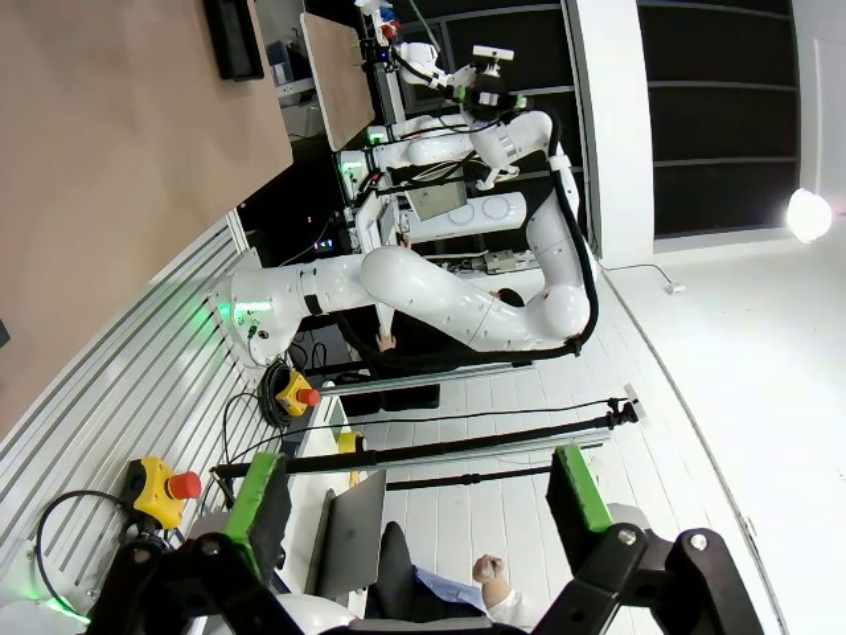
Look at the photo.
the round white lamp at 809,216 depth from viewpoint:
220.8cm.
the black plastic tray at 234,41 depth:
70.8cm.
